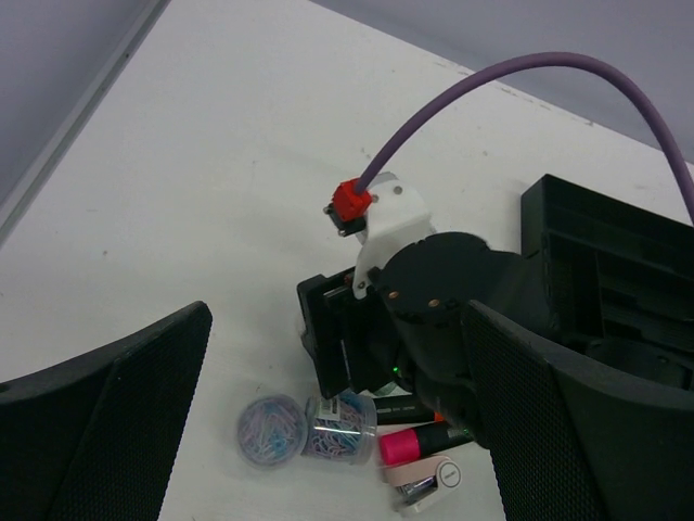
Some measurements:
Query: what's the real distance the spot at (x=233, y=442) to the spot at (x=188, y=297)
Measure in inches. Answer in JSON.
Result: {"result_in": 5.5}
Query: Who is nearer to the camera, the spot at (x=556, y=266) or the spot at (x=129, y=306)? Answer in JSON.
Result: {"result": "spot at (x=129, y=306)"}
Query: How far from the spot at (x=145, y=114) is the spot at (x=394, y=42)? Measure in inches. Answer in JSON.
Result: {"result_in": 14.8}
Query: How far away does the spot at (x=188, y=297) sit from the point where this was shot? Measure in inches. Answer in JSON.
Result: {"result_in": 15.9}
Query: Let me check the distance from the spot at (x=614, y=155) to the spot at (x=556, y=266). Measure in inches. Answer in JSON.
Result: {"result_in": 11.0}
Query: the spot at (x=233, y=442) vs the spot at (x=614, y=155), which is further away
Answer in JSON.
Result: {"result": "spot at (x=614, y=155)"}
